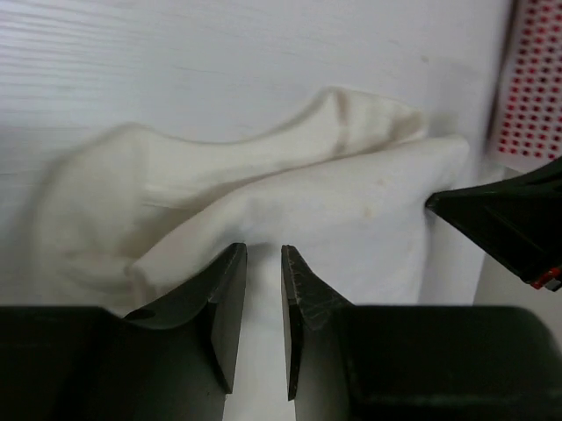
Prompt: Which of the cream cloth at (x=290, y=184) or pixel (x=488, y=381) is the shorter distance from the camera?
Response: Pixel (x=488, y=381).

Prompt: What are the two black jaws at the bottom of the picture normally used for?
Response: gripping and picking things up

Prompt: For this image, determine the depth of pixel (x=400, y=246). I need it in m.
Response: 0.291 meters.

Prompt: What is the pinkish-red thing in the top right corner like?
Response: a surface with rows of small holes or dots

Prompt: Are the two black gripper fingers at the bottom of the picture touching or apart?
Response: apart, with a gap between them

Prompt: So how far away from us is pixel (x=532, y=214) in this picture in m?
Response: 0.250 meters.

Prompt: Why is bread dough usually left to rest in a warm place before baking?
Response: so the yeast can make it rise

